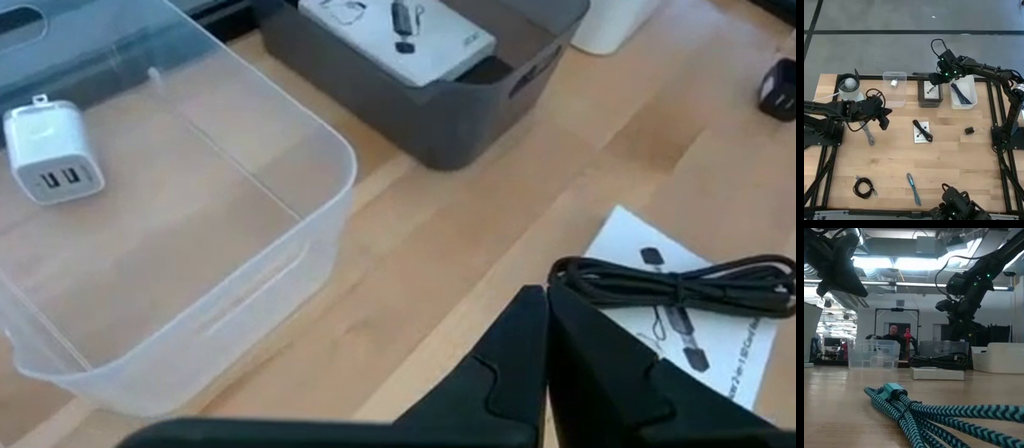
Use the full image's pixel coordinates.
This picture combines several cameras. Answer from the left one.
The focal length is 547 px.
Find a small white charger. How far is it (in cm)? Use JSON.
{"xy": [50, 159], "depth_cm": 25.6}
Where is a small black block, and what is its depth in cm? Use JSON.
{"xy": [788, 88], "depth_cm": 43.7}
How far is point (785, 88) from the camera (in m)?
0.438
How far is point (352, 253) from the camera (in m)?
0.301
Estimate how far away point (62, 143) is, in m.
0.260
